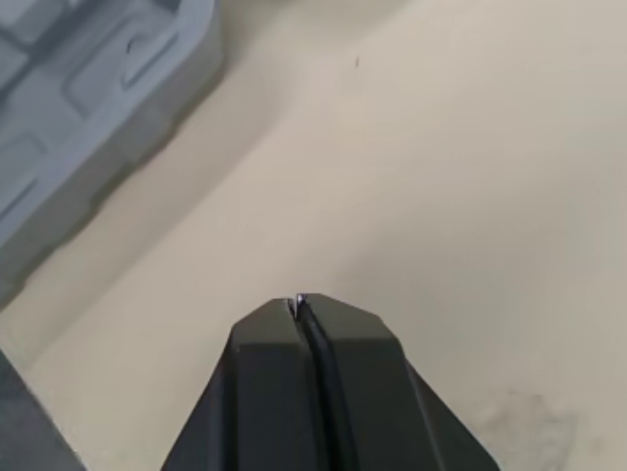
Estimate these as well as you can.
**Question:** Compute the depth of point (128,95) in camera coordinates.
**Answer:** 139 millimeters

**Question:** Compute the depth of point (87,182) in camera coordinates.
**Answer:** 144 millimeters

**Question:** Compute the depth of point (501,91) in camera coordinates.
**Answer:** 152 millimeters

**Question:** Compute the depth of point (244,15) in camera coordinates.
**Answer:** 163 millimeters

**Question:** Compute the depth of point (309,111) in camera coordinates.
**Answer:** 156 millimeters

